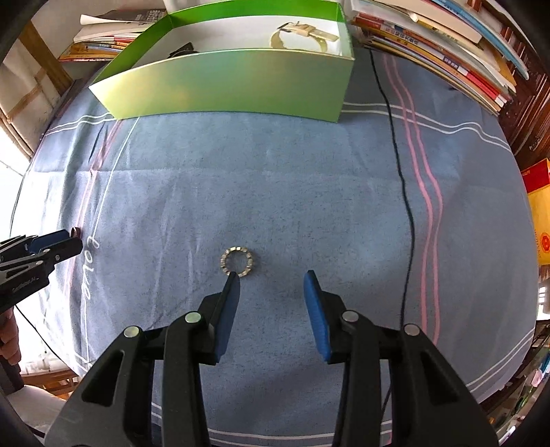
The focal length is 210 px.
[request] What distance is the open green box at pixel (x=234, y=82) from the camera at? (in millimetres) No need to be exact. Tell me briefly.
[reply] Looks like 147 millimeters.
